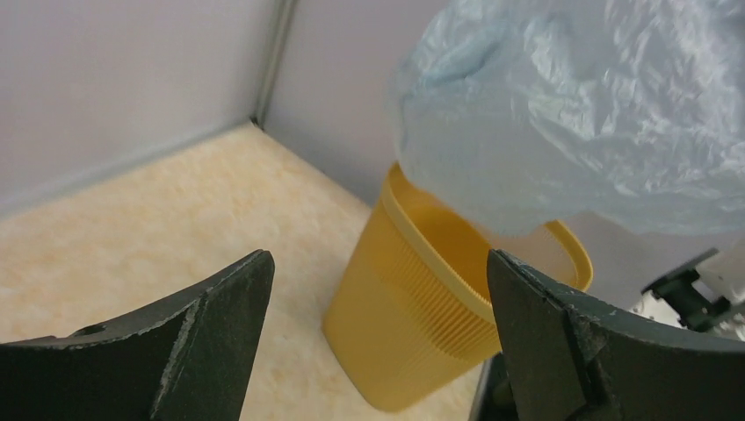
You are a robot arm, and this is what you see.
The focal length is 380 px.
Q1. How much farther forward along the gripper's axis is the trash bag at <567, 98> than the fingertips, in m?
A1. 0.166

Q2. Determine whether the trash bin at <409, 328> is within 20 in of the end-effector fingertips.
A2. Yes

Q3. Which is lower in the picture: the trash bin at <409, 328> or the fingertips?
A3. The trash bin at <409, 328>

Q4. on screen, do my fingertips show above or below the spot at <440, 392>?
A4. Above

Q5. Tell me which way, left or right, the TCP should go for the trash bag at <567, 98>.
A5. right

